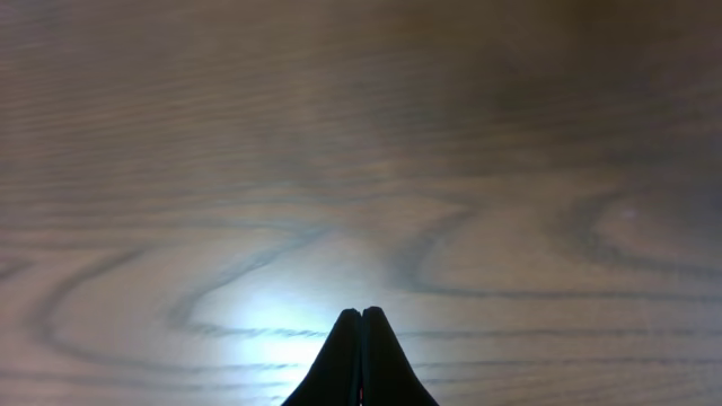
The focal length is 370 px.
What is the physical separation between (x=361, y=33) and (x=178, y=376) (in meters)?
0.23

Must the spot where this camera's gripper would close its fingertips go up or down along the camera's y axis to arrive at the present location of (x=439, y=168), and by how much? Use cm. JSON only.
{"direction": "up", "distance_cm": 5.3}

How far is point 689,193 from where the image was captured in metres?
0.19

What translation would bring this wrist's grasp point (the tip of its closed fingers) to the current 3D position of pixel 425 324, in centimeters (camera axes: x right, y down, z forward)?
(3.8, 3.4, 11.0)

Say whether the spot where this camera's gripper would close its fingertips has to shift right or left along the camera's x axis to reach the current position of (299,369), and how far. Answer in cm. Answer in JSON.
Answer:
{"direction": "left", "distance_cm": 3.4}

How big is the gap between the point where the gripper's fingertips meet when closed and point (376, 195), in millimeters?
117

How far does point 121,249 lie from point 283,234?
0.337ft

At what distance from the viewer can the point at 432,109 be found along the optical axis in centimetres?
20.0

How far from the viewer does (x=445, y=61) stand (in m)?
0.20

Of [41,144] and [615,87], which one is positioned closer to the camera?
[615,87]

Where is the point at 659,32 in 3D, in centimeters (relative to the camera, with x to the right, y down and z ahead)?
(15.6, -8.8, 18.7)

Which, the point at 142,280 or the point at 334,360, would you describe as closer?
the point at 334,360

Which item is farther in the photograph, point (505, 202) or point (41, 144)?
point (41, 144)

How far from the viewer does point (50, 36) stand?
0.725 feet

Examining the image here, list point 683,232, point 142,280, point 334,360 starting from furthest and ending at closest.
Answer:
point 142,280 > point 683,232 > point 334,360

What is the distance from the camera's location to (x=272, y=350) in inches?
8.43

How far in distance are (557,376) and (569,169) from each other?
0.11m

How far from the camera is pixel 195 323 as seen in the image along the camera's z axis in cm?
21.8

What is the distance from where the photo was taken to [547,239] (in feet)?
0.65

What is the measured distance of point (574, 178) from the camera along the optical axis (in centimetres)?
19.4

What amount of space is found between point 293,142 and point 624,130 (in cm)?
17.8

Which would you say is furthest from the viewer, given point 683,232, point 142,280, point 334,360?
point 142,280

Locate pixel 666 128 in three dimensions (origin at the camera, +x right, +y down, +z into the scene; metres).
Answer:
(0.161, -0.038, 0.189)

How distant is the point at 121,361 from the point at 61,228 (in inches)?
3.56

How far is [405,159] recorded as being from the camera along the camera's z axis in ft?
0.67

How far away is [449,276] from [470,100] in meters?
0.10

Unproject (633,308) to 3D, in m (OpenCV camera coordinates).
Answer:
(0.147, 0.057, 0.194)
